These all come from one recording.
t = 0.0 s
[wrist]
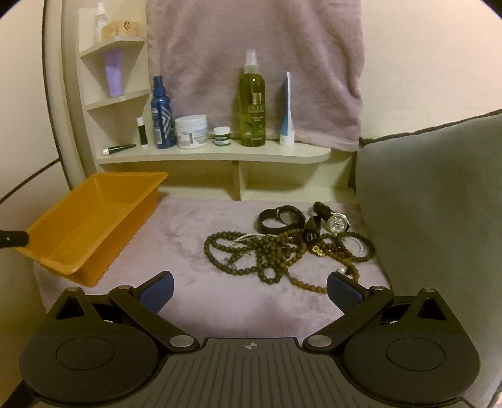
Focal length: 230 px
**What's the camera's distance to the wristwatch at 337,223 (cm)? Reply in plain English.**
From the viewpoint of this photo, the wristwatch at 337,223 is 35.4 centimeters away.

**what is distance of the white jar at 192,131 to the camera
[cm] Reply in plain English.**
The distance from the camera to the white jar at 192,131 is 41.3 centimeters.

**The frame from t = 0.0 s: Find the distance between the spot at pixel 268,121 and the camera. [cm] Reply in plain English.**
The z-distance from the camera to the spot at pixel 268,121 is 43.0 centimeters.

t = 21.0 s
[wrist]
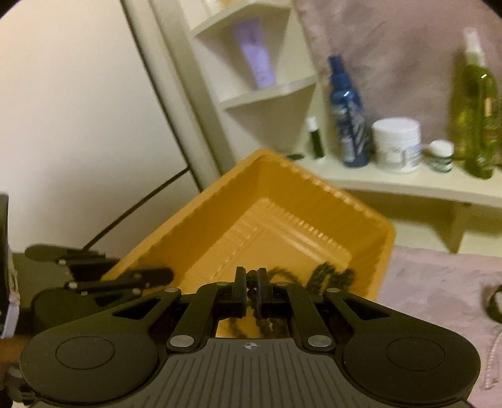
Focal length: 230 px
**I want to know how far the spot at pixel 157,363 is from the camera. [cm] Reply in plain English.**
The spot at pixel 157,363 is at a depth of 4.7 centimeters.

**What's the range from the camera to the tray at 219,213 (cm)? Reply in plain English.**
From the lens, the tray at 219,213 is about 27.1 centimeters away.

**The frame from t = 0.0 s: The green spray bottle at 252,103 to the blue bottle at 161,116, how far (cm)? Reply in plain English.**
The green spray bottle at 252,103 and the blue bottle at 161,116 sit about 18.0 centimeters from each other.

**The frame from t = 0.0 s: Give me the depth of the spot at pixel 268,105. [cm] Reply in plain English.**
From where the picture was taken, the spot at pixel 268,105 is about 41.3 centimeters away.

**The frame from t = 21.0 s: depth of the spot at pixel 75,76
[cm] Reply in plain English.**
The distance between the lens and the spot at pixel 75,76 is 30.6 centimeters.

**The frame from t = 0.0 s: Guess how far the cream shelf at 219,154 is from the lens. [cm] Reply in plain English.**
The distance from the camera to the cream shelf at 219,154 is 40.6 centimeters.

